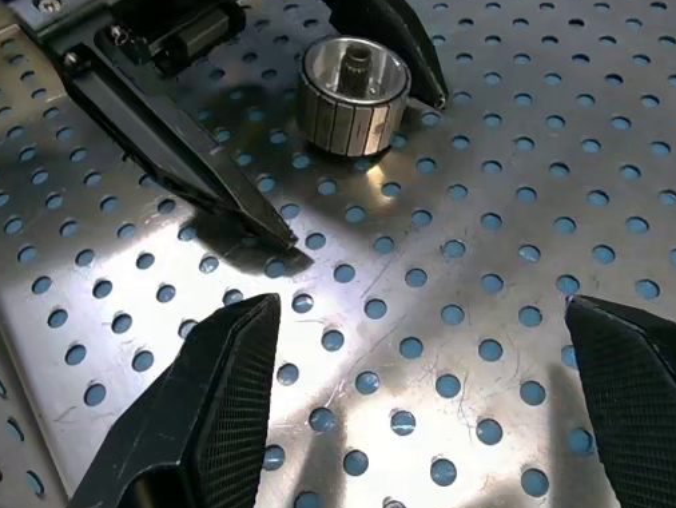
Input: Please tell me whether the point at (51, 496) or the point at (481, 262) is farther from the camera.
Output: The point at (481, 262).
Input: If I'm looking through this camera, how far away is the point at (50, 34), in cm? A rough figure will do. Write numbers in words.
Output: Thirteen centimetres.
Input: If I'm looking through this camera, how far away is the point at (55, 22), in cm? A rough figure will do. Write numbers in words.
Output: Thirteen centimetres.
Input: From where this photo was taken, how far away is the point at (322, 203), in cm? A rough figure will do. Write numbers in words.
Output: Seventeen centimetres.
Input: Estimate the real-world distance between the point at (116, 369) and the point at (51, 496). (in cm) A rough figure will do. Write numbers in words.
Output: Three centimetres.
